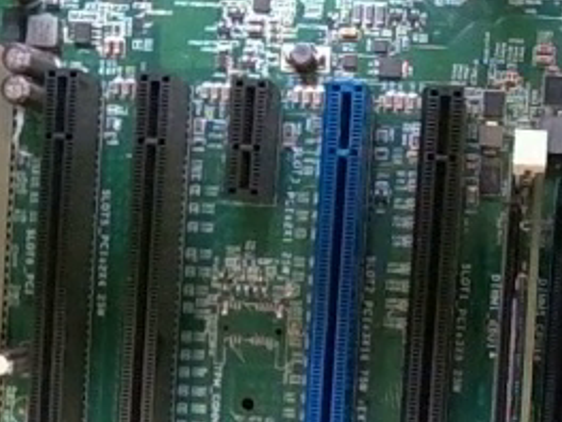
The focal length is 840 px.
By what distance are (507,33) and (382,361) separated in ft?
0.25

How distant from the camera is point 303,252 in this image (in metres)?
0.19

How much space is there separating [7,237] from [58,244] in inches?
0.69

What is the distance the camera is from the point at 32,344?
7.48 inches

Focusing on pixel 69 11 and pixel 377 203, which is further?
pixel 69 11

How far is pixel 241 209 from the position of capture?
7.55 inches

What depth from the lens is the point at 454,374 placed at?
0.18 metres

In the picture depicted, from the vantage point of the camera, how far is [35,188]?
0.20 m

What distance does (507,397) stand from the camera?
172 millimetres

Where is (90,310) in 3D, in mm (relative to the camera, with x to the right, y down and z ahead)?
(-42, 23, 197)

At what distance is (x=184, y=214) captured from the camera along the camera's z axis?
195mm

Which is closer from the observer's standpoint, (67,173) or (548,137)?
(548,137)

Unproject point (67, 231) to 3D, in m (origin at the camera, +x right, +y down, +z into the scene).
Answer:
(-0.045, 0.005, 0.193)

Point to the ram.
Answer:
[507, 420]

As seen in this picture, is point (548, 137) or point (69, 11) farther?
point (69, 11)

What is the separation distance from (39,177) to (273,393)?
0.07 m

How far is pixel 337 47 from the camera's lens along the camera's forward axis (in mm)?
190

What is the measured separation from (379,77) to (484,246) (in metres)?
0.04
